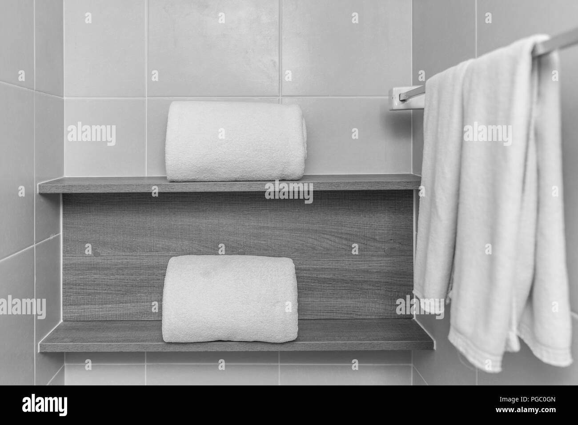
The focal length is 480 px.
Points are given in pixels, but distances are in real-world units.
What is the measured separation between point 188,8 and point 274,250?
592 mm

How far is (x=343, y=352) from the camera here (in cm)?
116

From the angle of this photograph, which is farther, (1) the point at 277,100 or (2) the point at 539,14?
(1) the point at 277,100

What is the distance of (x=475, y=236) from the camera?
605mm

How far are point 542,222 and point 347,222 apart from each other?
0.59 metres

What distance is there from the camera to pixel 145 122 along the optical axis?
1.12 m

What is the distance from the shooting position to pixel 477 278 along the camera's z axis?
0.60m

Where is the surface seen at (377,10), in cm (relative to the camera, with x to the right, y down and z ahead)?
(21, -47, 113)

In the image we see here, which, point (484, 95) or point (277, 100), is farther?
point (277, 100)

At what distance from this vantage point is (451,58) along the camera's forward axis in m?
0.93

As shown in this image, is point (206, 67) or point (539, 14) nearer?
point (539, 14)

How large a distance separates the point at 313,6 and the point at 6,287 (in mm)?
863

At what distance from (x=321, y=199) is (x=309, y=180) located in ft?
0.46

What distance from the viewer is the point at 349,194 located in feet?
3.67

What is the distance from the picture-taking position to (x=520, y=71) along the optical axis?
1.75ft

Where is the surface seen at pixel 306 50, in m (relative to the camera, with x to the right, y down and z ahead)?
(0.04, -0.38, 1.12)

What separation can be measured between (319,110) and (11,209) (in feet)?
2.19

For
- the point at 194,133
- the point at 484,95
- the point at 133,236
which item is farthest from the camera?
the point at 133,236

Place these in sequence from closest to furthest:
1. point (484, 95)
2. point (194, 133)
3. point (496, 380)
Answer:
point (484, 95) < point (496, 380) < point (194, 133)

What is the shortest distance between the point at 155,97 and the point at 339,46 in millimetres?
443

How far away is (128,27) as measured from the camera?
111 cm

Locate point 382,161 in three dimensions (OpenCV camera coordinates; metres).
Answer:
(0.22, -0.12, 1.14)

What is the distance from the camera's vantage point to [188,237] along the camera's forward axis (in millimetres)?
1112
